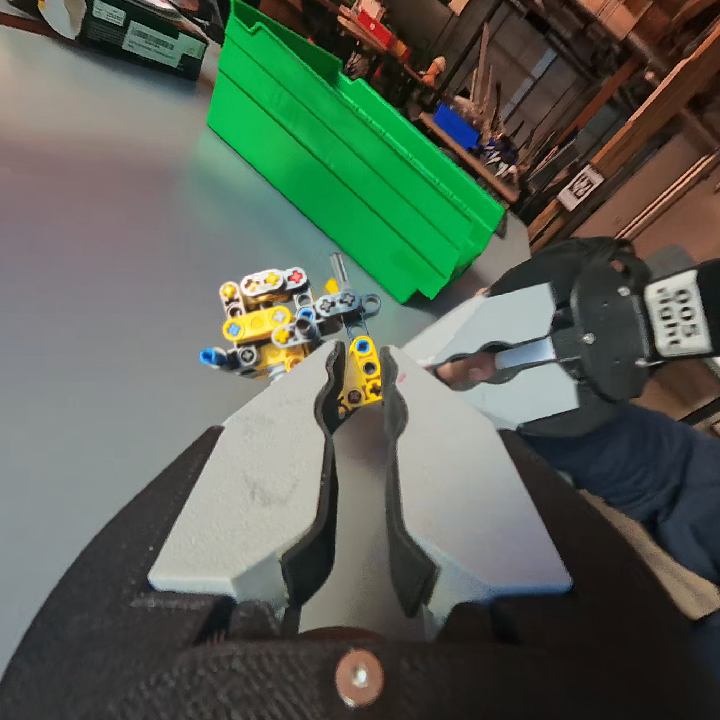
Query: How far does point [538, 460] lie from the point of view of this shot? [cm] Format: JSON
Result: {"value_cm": 8.5}
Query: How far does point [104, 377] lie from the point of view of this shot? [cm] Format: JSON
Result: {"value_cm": 17.6}
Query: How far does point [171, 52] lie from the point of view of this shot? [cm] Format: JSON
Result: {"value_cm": 44.6}
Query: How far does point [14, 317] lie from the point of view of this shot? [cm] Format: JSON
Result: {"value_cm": 17.3}
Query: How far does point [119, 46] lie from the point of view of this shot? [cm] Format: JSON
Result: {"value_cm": 40.4}
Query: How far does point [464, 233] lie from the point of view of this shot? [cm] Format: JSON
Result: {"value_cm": 35.7}
